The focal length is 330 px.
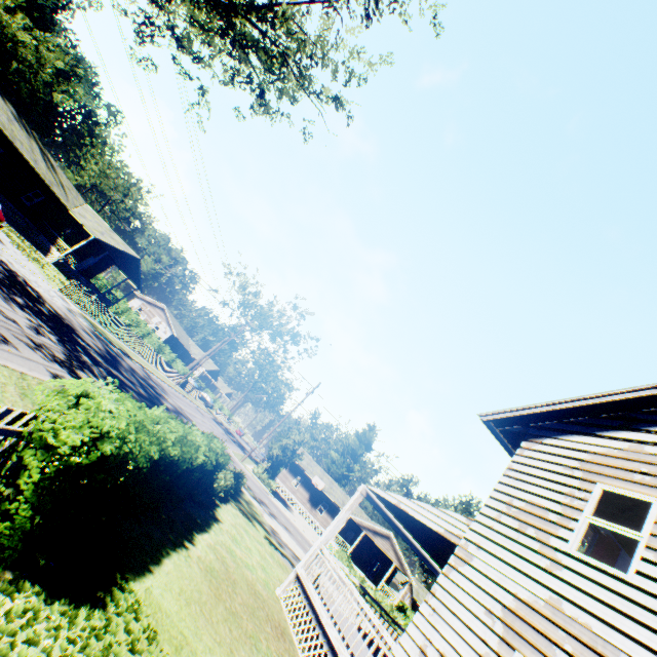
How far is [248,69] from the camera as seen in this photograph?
73.7 ft

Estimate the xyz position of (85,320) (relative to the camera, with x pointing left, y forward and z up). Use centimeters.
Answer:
(1554, 2103, 49)

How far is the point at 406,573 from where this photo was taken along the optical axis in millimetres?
39938

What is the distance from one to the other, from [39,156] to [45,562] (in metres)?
39.8

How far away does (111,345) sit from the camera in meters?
22.3

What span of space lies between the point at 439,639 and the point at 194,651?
4.60 meters

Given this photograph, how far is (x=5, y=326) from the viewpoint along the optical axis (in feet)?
29.8

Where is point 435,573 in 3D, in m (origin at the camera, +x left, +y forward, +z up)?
(-4.18, 12.80, -9.54)

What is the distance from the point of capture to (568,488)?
7.11 m

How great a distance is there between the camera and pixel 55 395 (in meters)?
3.95

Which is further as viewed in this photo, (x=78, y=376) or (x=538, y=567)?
(x=78, y=376)

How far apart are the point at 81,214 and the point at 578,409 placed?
4394 cm

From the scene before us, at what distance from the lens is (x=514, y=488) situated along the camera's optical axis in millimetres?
7973

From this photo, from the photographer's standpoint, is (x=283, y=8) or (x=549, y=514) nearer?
(x=549, y=514)

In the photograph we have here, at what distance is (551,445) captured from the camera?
8234 mm

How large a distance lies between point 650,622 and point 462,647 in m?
3.03

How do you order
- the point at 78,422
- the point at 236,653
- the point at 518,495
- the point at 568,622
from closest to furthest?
the point at 78,422 < the point at 568,622 < the point at 236,653 < the point at 518,495

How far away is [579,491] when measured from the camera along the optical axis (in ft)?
22.6

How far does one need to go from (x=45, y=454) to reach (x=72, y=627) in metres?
1.97

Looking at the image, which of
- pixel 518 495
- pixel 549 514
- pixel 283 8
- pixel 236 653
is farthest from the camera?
pixel 283 8

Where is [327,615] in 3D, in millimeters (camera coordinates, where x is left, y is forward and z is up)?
(14, 8789, -7677)

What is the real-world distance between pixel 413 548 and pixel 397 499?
3.88 metres

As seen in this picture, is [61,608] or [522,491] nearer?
[61,608]
